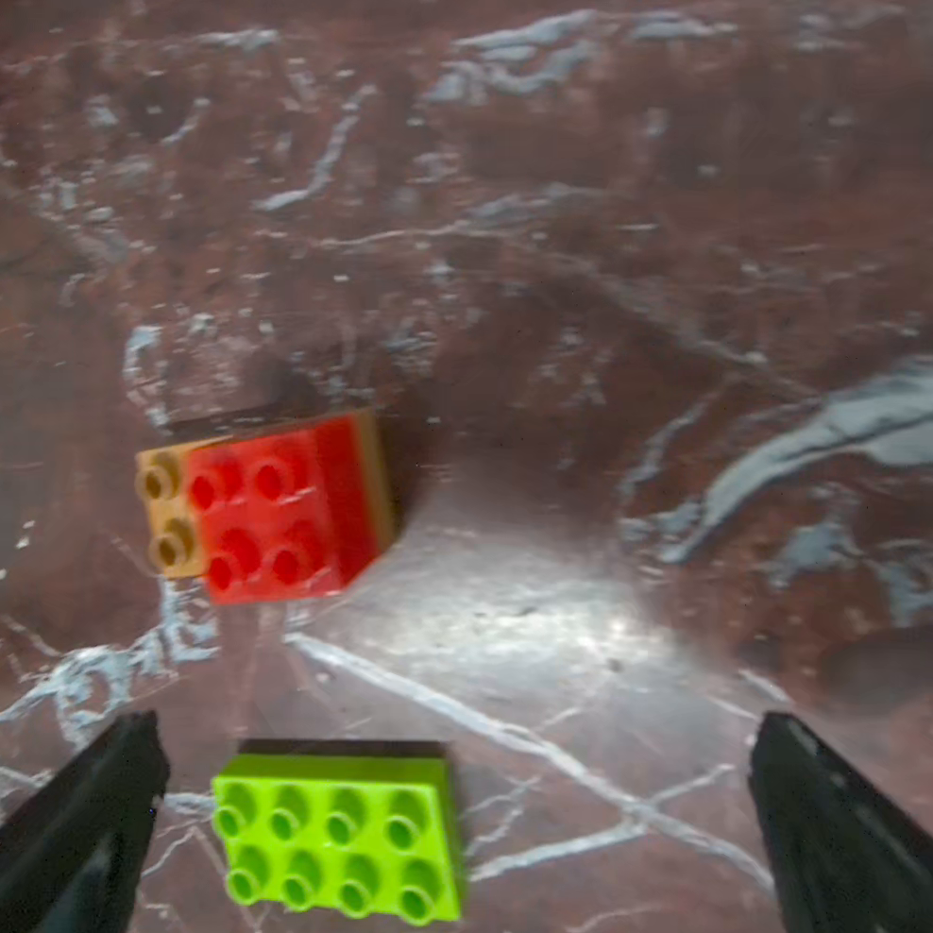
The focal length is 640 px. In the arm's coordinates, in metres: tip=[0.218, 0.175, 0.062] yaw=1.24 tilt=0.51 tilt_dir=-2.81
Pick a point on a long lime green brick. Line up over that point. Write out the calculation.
Long lime green brick: at (341, 836)
Where the gripper would land: (531, 605)
Gap right in the image ≈ -0.044 m
Gap up in the image ≈ -0.056 m
Image right, in the arm's axes = (cos(yaw), sin(yaw)) = (cos(1.24), sin(1.24)) = (0.325, 0.946)
Image up, in the arm's axes = (-sin(yaw), cos(yaw)) = (-0.946, 0.325)
Move = gap right × image right + gap up × image up = -0.044 × (0.325, 0.946) + (-0.056) × (-0.946, 0.325) = (0.039, -0.060) m
Target = tip + move = (0.218, 0.175) + (0.039, -0.060) = (0.257, 0.115) m
Distance to move = √(0.039² + (-0.060)²) = 0.072 m
Lined up before moving (within 0.02 m)? 0.072 ≥ 0.02, so no
